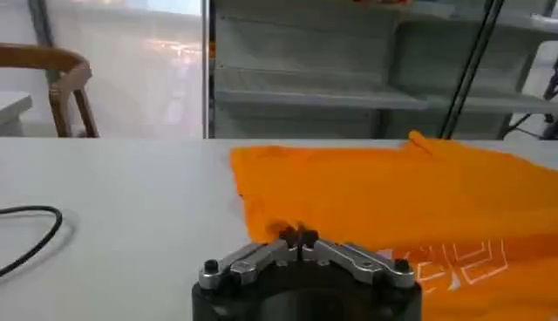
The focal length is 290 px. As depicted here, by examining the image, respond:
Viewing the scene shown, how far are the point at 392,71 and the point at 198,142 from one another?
131.4 cm

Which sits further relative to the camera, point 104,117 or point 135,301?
point 104,117

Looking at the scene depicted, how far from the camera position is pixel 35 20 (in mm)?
1237

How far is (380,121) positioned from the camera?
158.4cm

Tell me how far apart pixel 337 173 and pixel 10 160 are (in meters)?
0.41

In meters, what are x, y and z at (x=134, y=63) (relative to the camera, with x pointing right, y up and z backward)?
(-0.708, 0.491, -1.394)

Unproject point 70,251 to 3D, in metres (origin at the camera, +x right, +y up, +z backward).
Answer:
(-0.173, -0.072, -0.235)

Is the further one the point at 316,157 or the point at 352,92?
the point at 352,92

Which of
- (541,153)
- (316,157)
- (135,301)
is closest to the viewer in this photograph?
(135,301)

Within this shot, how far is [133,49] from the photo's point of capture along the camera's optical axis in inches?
53.78

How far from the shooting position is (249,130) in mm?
1427

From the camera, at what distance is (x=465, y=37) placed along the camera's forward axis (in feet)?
3.56

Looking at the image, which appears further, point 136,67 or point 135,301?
point 136,67

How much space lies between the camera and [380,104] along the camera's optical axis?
3.777 feet

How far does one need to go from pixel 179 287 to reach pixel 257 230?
0.09 m

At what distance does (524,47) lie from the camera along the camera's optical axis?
1.64 m

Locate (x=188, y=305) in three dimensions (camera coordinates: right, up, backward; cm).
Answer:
(-6.5, -10.1, -20.5)

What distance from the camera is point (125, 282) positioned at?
8.52 inches

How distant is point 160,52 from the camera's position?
1.39 m

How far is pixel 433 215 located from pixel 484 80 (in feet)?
5.84

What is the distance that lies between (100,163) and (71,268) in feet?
0.58

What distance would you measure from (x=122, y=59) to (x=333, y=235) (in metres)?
1.48

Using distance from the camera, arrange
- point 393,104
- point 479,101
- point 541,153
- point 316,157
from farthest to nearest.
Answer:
point 479,101 → point 393,104 → point 541,153 → point 316,157
